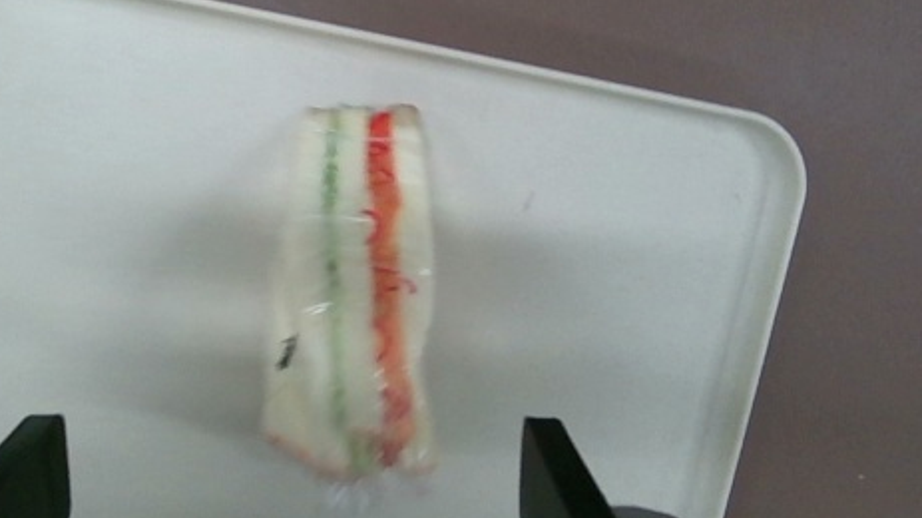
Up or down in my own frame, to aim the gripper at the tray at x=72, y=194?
up
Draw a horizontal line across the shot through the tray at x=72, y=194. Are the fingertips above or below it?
Below.
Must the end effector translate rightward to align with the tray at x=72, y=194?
No.
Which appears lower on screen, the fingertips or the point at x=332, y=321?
The fingertips.
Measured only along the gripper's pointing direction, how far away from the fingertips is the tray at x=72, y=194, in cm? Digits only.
15.1
